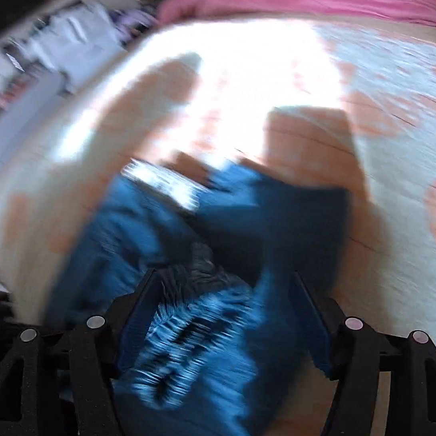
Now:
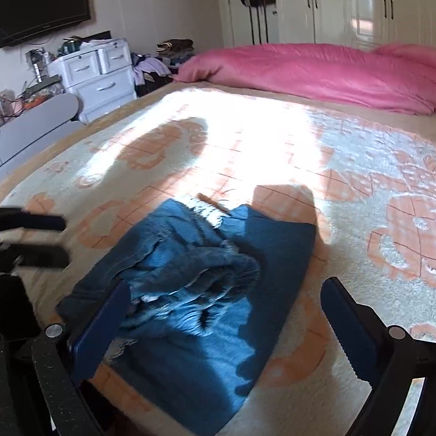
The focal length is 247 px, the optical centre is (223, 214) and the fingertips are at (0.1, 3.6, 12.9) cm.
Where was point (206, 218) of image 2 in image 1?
[178, 200]
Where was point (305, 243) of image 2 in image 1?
[331, 219]
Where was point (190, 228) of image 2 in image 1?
[141, 229]
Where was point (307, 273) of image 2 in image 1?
[339, 273]
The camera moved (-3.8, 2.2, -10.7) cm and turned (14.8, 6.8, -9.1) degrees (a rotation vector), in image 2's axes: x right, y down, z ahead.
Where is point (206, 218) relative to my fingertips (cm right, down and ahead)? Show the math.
Match in image 1: (178, 200)
Lens distortion: small
Without the rotation = (178, 200) rotated by (-14.8, -6.8, 9.1) degrees = (144, 255)
Parallax in x = 144 - 206 = -62 px
Pixels from centre = 144 - 223 = -79 px
Depth = (focal length · move right - pixels from centre · move ahead) / parallax = (247 · (-3.8) - (-79) · (-10.7)) / (-62) = (-938.6 - 845.3) / (-62) = -1783.9 / (-62) = 28.8 cm
Right of the camera = (x - centre x) · depth / focal length = (206 - 223) · 28.8 / 247 = -2.0 cm
Down from the camera = (y - centre y) · depth / focal length = (218 - 214) · 28.8 / 247 = 0.5 cm
From the fingertips = (right, down, depth) - fingertips = (-2.0, 0.5, 28.8) - (0.1, 3.6, 12.9) = (-2.1, -3.1, 15.9) cm
Between the fingers? no
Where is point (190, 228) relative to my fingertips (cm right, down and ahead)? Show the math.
Match in image 1: (141, 229)
Lens distortion: small
Without the rotation = (141, 229) rotated by (-14.8, -6.8, 9.1) degrees = (95, 281)
Parallax in x = 95 - 190 = -95 px
Pixels from centre = 95 - 223 = -128 px
Depth = (focal length · move right - pixels from centre · move ahead) / parallax = (247 · (-3.8) - (-128) · (-10.7)) / (-95) = (-938.6 - 1369.6) / (-95) = -2308.2 / (-95) = 24.3 cm
Right of the camera = (x - centre x) · depth / focal length = (190 - 223) · 24.3 / 247 = -3.2 cm
Down from the camera = (y - centre y) · depth / focal length = (228 - 214) · 24.3 / 247 = 1.4 cm
From the fingertips = (right, down, depth) - fingertips = (-3.2, 1.4, 24.3) - (0.1, 3.6, 12.9) = (-3.3, -2.2, 11.4) cm
Between the fingers? no
